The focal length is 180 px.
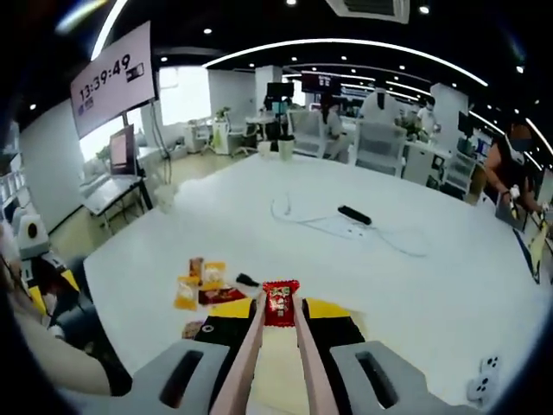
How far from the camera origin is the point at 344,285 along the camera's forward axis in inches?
13.49

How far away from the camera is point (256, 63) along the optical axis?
14.167 ft

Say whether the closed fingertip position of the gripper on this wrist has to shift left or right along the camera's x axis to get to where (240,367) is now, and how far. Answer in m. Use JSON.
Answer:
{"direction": "left", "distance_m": 0.024}

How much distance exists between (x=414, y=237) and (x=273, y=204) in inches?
18.59

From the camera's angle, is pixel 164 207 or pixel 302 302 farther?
pixel 164 207

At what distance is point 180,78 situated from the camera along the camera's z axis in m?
3.35

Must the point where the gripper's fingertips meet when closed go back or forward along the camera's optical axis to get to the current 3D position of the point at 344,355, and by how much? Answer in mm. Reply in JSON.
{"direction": "back", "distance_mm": 79}

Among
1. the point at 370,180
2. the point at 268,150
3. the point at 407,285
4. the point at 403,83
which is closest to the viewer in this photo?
the point at 407,285

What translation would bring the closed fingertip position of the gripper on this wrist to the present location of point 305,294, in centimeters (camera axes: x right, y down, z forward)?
(3.9, 10.1, 20.4)

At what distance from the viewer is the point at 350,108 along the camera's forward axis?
4.73 meters

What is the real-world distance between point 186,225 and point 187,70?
5388 mm

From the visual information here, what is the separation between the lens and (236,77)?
4.59 meters

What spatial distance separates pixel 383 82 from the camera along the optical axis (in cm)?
149.1

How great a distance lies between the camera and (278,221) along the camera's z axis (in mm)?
529

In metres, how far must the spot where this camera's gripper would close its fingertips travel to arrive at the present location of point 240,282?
0.25

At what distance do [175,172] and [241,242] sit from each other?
11.288ft

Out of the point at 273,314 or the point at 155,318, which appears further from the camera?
the point at 155,318

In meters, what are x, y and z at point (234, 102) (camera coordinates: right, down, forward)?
(-1.442, -3.588, 4.953)

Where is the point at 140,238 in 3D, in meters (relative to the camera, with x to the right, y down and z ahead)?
(-0.449, 0.076, 0.463)

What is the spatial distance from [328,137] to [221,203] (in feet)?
5.57

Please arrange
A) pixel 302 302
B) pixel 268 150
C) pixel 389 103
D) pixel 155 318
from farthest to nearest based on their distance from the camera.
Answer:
1. pixel 389 103
2. pixel 268 150
3. pixel 155 318
4. pixel 302 302

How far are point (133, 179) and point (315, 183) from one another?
0.79 metres

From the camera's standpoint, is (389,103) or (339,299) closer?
(339,299)

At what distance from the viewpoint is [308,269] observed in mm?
384

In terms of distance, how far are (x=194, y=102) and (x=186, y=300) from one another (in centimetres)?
542.1

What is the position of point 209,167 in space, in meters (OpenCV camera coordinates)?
(-1.325, -0.893, 3.212)

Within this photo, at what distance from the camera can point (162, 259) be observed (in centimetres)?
39.8
